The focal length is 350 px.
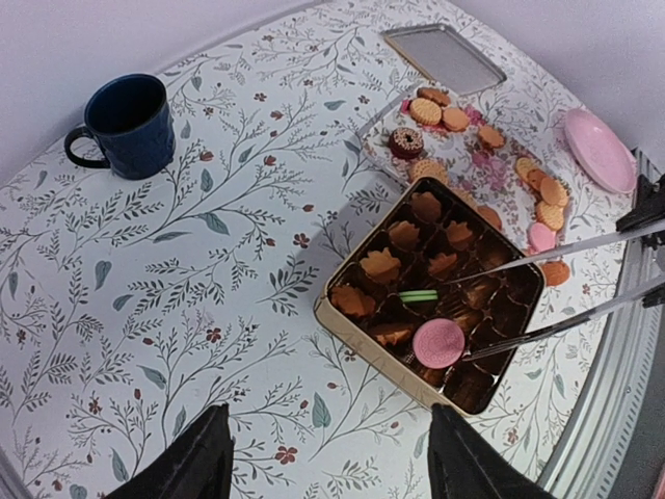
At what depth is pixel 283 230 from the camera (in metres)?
0.361

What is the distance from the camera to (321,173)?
15.69 inches

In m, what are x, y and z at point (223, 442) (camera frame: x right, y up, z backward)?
(-0.030, -0.056, -0.086)

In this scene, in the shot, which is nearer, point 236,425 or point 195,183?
point 236,425

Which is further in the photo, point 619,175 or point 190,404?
point 619,175

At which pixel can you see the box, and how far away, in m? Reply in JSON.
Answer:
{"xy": [335, 317], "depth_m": 0.286}

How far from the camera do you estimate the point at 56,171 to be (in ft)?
1.110

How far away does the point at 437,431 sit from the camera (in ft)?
0.280

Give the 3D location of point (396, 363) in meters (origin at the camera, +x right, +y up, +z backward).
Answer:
(0.054, -0.095, -0.271)

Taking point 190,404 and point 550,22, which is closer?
point 190,404

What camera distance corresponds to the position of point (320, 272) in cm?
34.9

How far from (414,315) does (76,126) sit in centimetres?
48.2

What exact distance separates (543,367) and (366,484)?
9.56 inches

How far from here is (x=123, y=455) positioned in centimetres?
24.2

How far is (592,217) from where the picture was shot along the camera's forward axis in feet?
1.533

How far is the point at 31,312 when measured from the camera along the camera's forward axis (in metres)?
0.271

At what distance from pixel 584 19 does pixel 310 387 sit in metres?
0.868

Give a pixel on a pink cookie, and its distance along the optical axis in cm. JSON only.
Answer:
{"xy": [439, 341], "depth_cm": 28.1}

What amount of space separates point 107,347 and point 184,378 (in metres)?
0.082

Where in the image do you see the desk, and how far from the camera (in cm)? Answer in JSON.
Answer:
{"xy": [187, 313], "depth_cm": 30.9}
